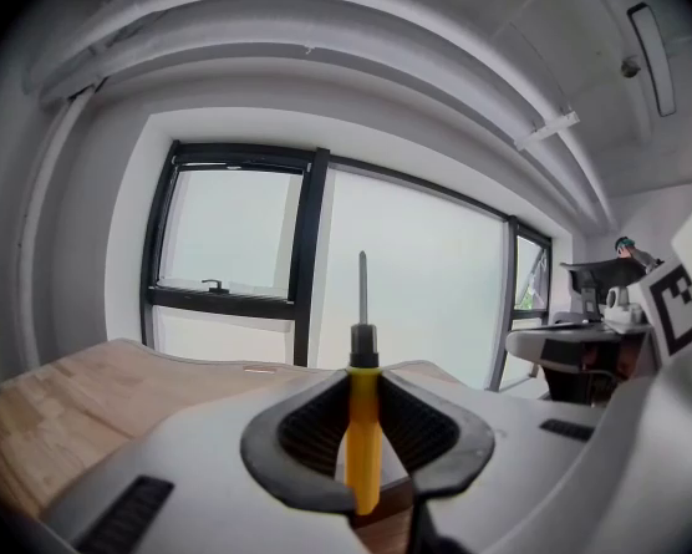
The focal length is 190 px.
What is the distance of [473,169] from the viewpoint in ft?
2.864

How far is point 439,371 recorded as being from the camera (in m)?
0.648

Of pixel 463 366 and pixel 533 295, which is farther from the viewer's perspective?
pixel 533 295

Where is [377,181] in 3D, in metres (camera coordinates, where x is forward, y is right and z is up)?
(1.120, 0.197, 0.619)

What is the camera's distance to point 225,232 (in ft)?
3.094

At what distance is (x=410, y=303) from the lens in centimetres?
116.6

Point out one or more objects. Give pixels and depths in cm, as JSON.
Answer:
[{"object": "screwdriver", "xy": [364, 433], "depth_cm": 8.8}]

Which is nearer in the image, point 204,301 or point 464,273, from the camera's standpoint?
point 204,301

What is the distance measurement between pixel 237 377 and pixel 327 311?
613mm

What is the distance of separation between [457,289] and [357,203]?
0.938 meters

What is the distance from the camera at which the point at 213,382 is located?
459 millimetres

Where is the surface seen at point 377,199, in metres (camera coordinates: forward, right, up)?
(1.121, 0.195, 0.488)

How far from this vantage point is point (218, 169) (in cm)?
88.7

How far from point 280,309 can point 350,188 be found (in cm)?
80.6

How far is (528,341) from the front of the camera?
0.120 meters

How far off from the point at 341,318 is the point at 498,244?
1.489m

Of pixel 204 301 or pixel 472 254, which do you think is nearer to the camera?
pixel 204 301

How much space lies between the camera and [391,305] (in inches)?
44.91
